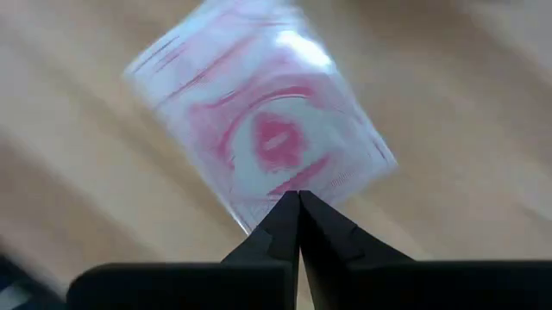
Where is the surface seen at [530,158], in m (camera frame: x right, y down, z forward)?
(0.113, 0.001, 0.122)

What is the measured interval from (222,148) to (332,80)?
5.7 cm

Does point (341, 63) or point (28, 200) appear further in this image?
point (28, 200)

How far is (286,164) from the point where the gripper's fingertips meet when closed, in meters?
0.022

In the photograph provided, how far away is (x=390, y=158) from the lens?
0.413ft

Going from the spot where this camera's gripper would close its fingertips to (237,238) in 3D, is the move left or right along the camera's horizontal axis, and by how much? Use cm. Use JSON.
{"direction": "left", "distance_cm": 2.8}

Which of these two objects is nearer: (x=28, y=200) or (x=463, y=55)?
(x=463, y=55)

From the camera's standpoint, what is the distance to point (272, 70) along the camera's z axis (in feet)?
0.391

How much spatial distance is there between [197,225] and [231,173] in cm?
3.3

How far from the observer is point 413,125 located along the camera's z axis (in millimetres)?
123

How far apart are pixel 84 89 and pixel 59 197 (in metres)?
0.056

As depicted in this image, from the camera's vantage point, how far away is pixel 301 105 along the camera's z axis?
121 millimetres

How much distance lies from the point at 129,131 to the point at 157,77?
0.029m

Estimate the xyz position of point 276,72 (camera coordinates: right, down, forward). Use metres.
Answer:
(0.001, -0.035, 0.119)

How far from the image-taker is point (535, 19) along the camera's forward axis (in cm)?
11.3

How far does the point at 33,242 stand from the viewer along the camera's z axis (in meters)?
0.145

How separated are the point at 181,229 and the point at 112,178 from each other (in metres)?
0.042

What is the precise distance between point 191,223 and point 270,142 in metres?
0.057

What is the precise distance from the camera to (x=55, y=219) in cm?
14.2

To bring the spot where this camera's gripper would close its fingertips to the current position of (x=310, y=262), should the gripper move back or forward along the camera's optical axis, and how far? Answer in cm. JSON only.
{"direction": "back", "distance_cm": 2.4}

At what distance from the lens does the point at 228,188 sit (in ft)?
0.429

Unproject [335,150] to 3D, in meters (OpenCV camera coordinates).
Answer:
(0.027, -0.002, 0.123)

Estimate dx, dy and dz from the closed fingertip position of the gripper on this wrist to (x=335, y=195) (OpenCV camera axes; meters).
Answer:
(0.018, -0.001, 0.019)

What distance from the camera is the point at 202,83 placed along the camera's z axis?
0.123 metres
